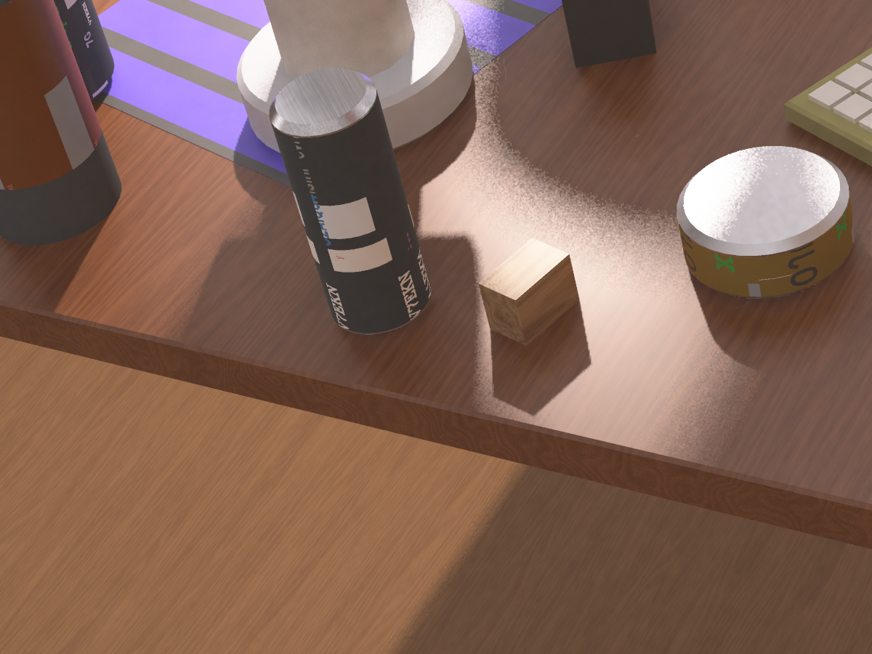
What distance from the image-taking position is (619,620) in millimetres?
1971

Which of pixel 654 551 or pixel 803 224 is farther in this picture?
pixel 654 551

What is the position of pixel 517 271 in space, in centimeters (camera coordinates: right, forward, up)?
(4.0, 116.9, 2.7)

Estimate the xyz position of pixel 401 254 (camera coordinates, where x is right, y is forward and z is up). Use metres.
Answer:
(-0.017, 1.175, 0.036)

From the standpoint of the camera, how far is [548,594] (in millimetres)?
2010

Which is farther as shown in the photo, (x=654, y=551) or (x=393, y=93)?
(x=654, y=551)

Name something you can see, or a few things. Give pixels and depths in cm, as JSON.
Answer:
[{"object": "can", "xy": [351, 200], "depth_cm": 114.2}]

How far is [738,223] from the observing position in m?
1.153

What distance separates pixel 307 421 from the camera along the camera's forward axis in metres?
2.241

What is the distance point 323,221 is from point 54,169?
211 millimetres

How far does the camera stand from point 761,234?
114.4cm

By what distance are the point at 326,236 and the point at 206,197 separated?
183 mm

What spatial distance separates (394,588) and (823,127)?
91.1 centimetres

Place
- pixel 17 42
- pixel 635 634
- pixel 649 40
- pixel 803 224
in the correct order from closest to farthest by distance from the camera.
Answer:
pixel 803 224 < pixel 17 42 < pixel 649 40 < pixel 635 634

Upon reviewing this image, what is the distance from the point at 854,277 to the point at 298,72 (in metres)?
0.346

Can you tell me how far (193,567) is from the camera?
2124mm

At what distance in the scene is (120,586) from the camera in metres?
2.125

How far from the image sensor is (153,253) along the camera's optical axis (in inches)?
50.99
